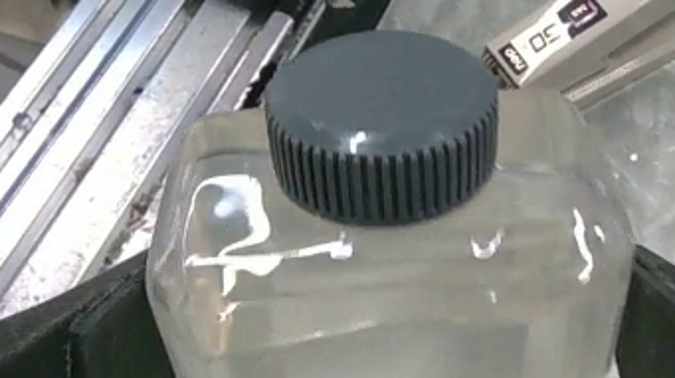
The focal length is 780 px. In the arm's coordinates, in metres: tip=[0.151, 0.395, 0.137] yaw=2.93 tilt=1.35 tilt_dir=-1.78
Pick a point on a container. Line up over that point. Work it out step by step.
Container: at (392, 250)
Going straight down, the gripper lands at: (416, 252)
Offset right in the image ≈ -0.003 m
Offset up in the image ≈ -0.017 m
Image right, in the arm's axes = (cos(yaw), sin(yaw)) = (cos(2.93), sin(2.93)) = (-0.978, 0.210)
Image up, in the arm's axes = (-sin(yaw), cos(yaw)) = (-0.210, -0.978)
Move = offset right × image right + offset up × image up = -0.003 × (-0.978, 0.210) + (-0.017) × (-0.210, -0.978) = (0.007, 0.016) m
New position = tip + move = (0.151, 0.395) + (0.007, 0.016) = (0.158, 0.411) m
Length of the move = √(0.007² + 0.016²) = 0.017 m
Lined up before moving (within 0.02 m)? 0.017 < 0.02, so yes
